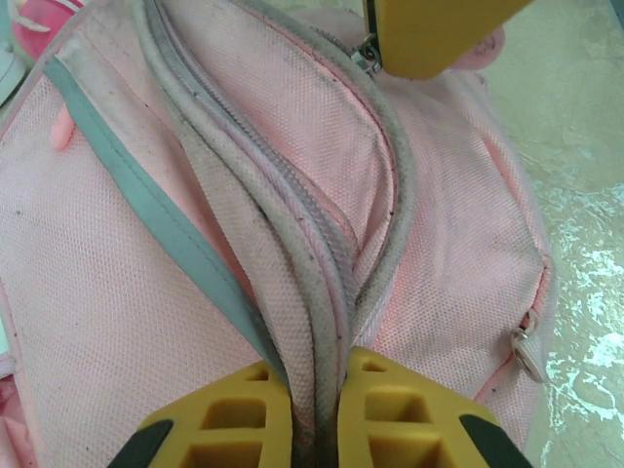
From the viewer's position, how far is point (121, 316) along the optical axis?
0.112 m

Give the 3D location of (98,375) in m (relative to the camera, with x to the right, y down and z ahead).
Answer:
(-0.060, 0.041, 0.109)

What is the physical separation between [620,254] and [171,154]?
8.65 inches

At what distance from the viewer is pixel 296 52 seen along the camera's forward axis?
9.6cm

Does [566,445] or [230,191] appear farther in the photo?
[566,445]

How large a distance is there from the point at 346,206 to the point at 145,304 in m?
0.065

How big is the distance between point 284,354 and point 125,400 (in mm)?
61

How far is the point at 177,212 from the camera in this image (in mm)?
102

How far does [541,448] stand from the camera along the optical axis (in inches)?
6.64

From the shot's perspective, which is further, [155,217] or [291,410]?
[155,217]

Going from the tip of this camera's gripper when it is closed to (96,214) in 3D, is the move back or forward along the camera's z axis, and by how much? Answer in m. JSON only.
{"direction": "forward", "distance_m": 0.028}

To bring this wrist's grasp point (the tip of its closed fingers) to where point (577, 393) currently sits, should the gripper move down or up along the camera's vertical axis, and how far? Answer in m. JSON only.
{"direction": "down", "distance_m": 0.039}

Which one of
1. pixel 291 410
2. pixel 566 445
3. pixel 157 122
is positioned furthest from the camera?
pixel 566 445

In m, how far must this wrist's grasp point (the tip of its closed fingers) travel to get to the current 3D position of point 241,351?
0.022

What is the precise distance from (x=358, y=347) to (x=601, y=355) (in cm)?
15.8

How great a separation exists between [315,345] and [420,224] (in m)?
0.055

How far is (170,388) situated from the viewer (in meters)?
0.104

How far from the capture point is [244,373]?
7.9cm

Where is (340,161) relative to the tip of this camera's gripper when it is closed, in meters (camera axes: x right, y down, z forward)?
(0.006, -0.053, 0.002)

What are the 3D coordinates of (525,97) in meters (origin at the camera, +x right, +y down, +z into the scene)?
(0.145, -0.091, 0.253)

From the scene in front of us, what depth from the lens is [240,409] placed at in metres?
0.071

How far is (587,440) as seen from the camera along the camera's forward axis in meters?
0.166

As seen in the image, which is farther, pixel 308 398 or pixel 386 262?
pixel 386 262

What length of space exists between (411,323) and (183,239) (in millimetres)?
65

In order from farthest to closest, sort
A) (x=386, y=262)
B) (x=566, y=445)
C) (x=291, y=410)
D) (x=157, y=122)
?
(x=566, y=445) → (x=157, y=122) → (x=386, y=262) → (x=291, y=410)

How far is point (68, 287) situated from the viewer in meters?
0.120

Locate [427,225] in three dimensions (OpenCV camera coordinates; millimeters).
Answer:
(35, -2, 113)
